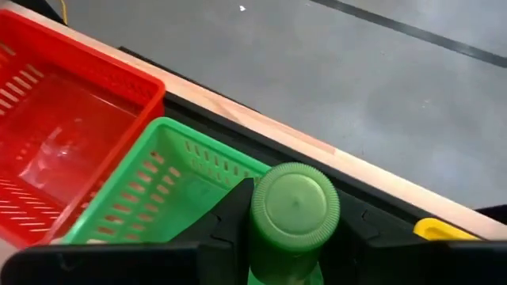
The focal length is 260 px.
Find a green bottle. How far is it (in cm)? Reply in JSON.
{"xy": [295, 210], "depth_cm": 6.9}
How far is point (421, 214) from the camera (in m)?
0.17
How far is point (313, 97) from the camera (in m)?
1.20
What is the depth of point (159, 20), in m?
1.42
